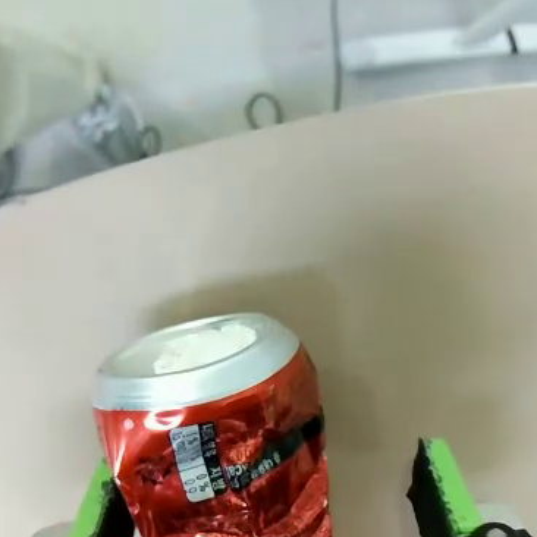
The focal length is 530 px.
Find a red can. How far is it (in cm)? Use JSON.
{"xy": [209, 408], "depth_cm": 10.1}
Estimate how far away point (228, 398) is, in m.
0.101
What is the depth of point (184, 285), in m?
0.144
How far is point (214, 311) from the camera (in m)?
0.147
